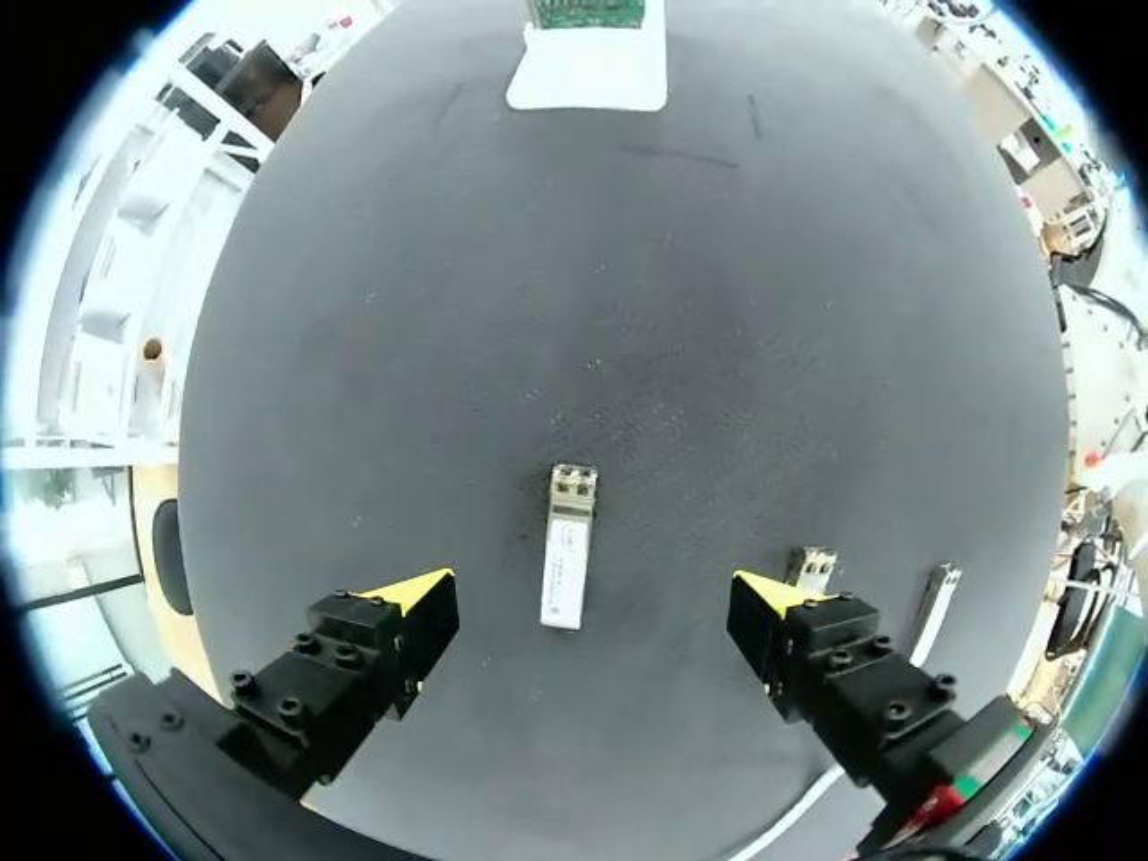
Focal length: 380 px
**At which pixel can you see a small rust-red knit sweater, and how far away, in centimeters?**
I can't tell, because I don't see any small rust-red knit sweater.

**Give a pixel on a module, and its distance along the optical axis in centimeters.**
column 565, row 571, 12 cm

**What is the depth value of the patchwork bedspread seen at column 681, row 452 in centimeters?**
I can't tell, because I don't see any patchwork bedspread.

